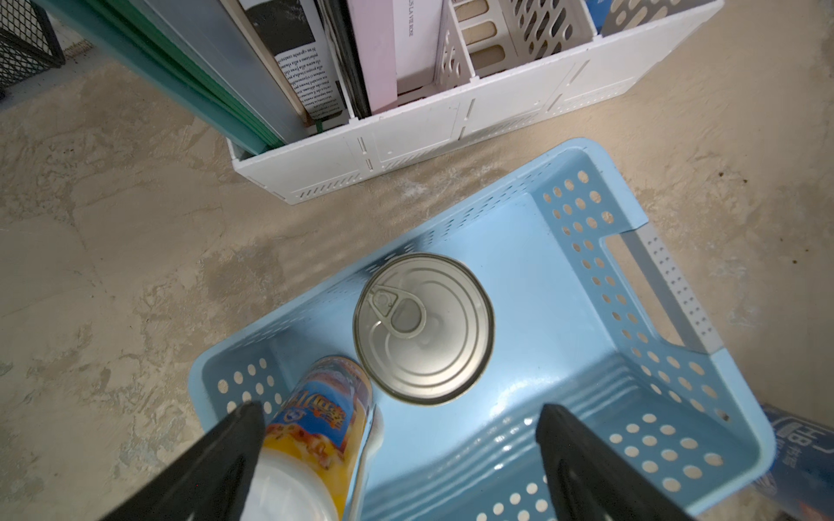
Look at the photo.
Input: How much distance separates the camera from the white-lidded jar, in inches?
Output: 6.7 inches.
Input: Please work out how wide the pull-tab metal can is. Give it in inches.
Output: 2.8 inches.
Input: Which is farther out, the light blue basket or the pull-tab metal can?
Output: The light blue basket.
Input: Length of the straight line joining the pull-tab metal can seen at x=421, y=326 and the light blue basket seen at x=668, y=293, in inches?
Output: 6.1 inches.
